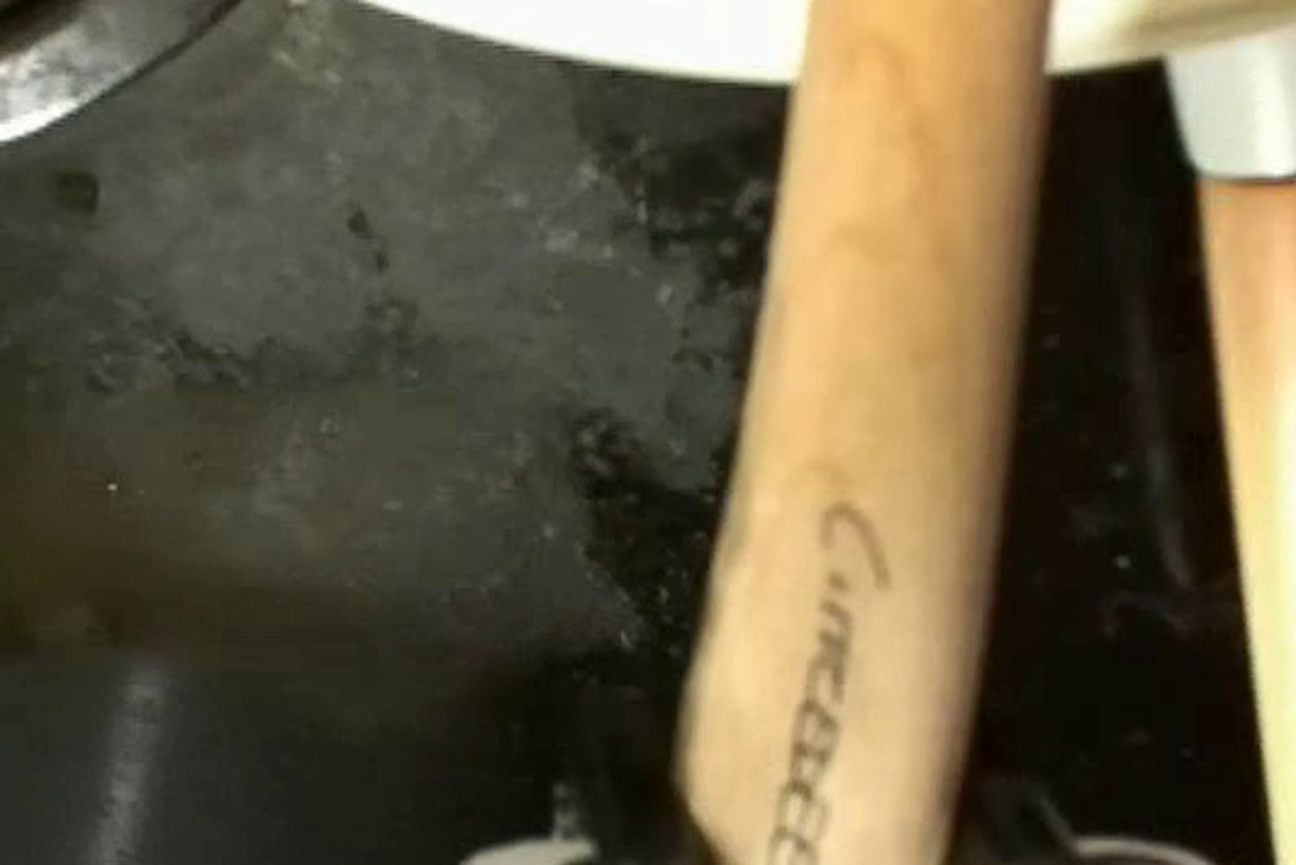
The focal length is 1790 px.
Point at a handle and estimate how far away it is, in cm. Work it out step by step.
Position in the image: (839, 654)
Edge pixels: (750, 387), (1007, 426)
Size in pixels = sqrt((1007 - 750)^2 + (426 - 387)^2) = 260 px
True size ≈ 2.0 cm
Distance = focal length * true size / size in pixels = 1790 * 2.0 / 260 = 13.8 cm
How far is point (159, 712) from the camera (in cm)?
33.2
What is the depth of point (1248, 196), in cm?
19.1
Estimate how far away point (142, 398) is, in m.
0.29
